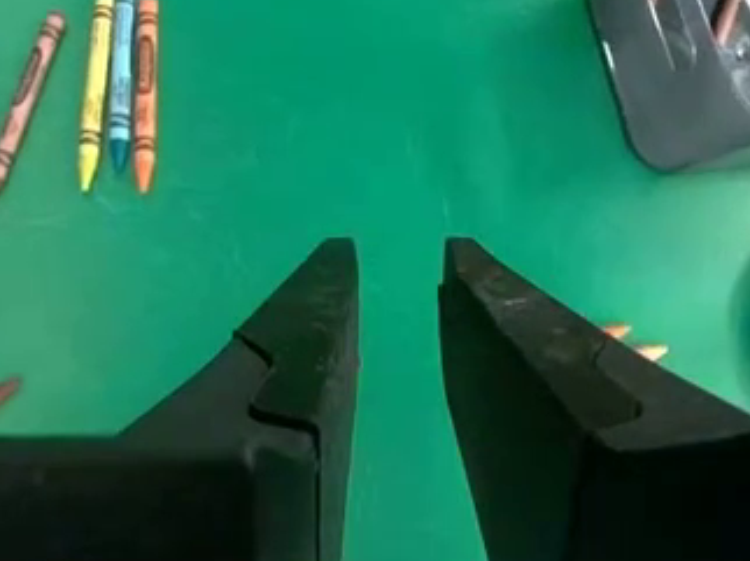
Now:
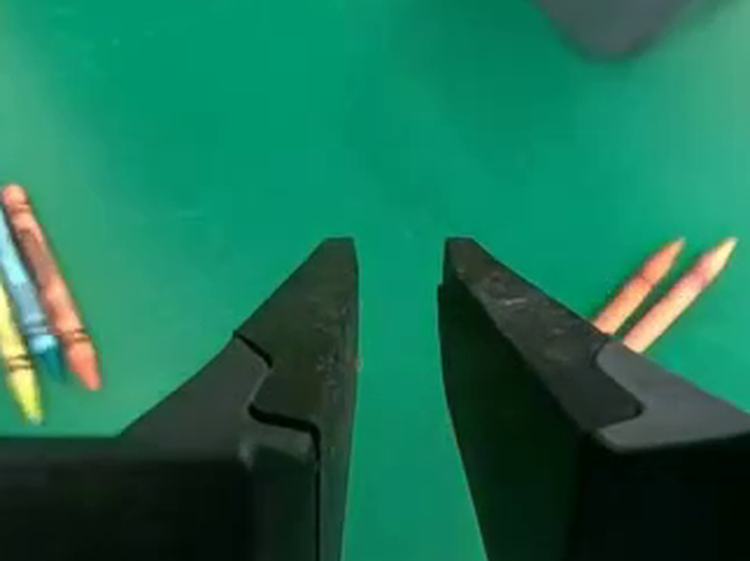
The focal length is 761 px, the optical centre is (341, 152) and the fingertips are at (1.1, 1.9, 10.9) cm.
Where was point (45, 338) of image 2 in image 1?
[122, 130]
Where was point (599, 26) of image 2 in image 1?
[660, 134]
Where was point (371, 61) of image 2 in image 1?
[473, 65]
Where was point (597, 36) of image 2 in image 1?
[653, 141]
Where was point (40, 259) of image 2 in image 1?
[148, 66]
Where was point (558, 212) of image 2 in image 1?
[551, 260]
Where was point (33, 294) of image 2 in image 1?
[129, 90]
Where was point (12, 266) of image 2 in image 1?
[123, 59]
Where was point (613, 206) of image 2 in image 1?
[593, 277]
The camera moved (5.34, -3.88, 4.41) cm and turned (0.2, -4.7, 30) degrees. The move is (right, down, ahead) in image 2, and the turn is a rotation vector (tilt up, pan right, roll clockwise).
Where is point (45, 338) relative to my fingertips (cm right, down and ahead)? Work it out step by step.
Same point in image 1: (122, 130)
Lens distortion: small
With the camera's turn undone = (122, 130) rotated by (-0.2, 4.7, -30) degrees = (204, 227)
Shift in x = 204 - 45 = 159 px
Pixels from centre = 204 - 341 = -137 px
Depth = (focal length * move right - pixels from centre * move ahead) / shift = (761 * 5.34 - (-137) * 4.41) / 159 = (4063.74 - (-604.17)) / 159 = 4667.91 / 159 = 29.4 cm
Right of the camera = (x - centre x) * depth / focal length = (45 - 341) * 29.4 / 761 = -11.4 cm
Down from the camera = (y - centre y) * depth / focal length = (338 - 152) * 29.4 / 761 = 7.2 cm
From the fingertips = (right, down, depth) - fingertips = (-11.4, 7.2, 29.4) - (1.1, 1.9, 10.9) = (-12.5, 5.3, 18.5) cm
Would closing now pinch that exact spot? no
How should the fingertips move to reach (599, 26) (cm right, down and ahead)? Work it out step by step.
Same point in image 1: (660, 134)
Lens distortion: small
With the camera's turn undone = (660, 134) rotated by (-0.2, 4.7, -30) degrees = (679, -43)
Shift in x = 679 - 599 = 80 px
Pixels from centre = 679 - 341 = 338 px
Depth = (focal length * move right - pixels from centre * move ahead) / shift = (761 * 5.34 - 338 * 4.41) / 80 = (4063.74 - 1490.58) / 80 = 2573.16 / 80 = 32.2 cm
Right of the camera = (x - centre x) * depth / focal length = (599 - 341) * 32.2 / 761 = 10.9 cm
Down from the camera = (y - centre y) * depth / focal length = (26 - 152) * 32.2 / 761 = -5.3 cm
From the fingertips = (right, down, depth) - fingertips = (10.9, -5.3, 32.2) - (1.1, 1.9, 10.9) = (9.8, -7.2, 21.3) cm
Would closing now pinch that exact spot? no
